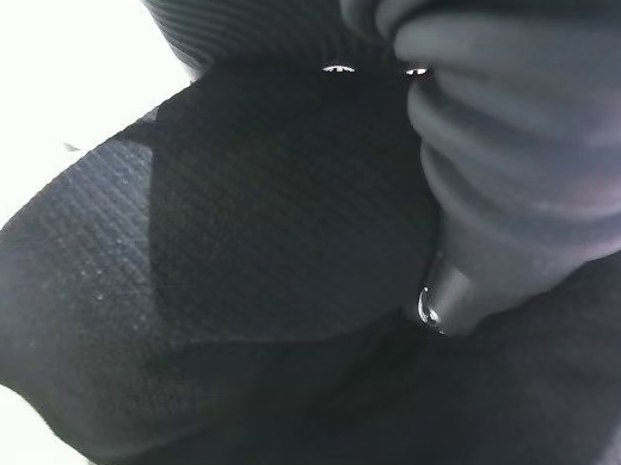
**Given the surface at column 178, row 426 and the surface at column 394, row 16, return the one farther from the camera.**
The surface at column 178, row 426

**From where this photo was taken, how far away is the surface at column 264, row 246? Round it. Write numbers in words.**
Six centimetres

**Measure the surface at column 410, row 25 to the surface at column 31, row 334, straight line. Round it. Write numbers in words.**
Eight centimetres

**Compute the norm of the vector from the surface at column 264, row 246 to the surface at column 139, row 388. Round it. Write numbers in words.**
Four centimetres

